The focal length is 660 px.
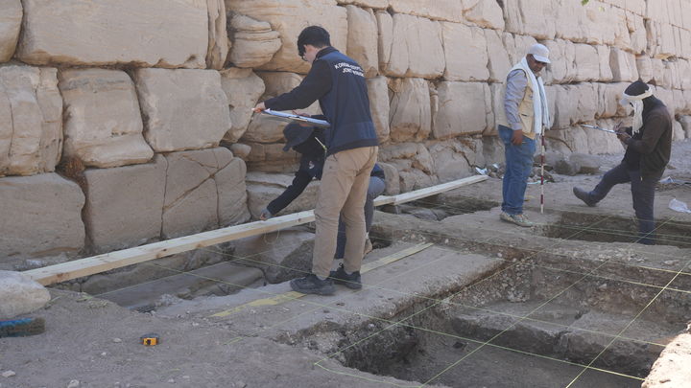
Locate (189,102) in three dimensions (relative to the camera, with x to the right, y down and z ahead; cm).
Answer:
(-131, -77, 552)

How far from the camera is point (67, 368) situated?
9.97ft

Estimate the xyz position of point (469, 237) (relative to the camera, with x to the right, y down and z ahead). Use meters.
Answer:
(1.11, 0.39, 5.88)

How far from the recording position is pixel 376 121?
768 centimetres

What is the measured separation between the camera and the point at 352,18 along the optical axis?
7.24 meters

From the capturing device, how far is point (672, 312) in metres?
4.61

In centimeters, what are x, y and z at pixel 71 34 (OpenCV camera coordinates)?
(-195, -114, 468)

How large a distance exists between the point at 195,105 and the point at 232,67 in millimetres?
728

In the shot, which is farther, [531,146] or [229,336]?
[531,146]

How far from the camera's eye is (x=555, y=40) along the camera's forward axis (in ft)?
38.7

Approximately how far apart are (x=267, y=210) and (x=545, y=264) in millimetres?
2295

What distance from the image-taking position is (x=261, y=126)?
635cm

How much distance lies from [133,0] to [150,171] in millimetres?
1332

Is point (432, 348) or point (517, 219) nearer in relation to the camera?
point (432, 348)

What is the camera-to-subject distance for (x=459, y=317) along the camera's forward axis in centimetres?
461

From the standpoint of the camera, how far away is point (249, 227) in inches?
216

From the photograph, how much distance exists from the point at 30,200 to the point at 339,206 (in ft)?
6.99

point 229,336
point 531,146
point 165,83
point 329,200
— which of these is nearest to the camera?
point 229,336

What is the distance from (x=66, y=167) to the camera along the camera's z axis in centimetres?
487

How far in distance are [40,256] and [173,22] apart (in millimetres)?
2119

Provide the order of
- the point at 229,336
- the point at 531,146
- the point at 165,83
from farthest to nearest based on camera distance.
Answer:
the point at 531,146 > the point at 165,83 > the point at 229,336

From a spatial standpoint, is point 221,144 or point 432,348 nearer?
point 432,348

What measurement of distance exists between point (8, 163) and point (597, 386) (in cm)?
406
